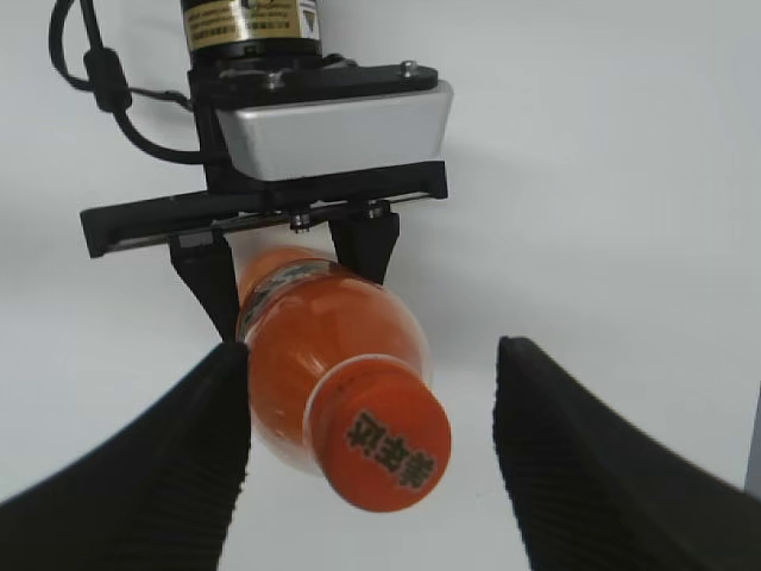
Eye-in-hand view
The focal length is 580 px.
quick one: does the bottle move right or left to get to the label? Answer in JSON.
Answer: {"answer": "left"}
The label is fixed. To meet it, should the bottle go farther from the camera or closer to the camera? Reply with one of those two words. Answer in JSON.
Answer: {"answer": "farther"}
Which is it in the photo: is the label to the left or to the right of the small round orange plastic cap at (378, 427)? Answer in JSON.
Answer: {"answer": "left"}
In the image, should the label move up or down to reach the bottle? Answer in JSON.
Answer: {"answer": "down"}
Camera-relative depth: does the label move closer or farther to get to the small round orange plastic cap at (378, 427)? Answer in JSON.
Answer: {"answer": "closer"}
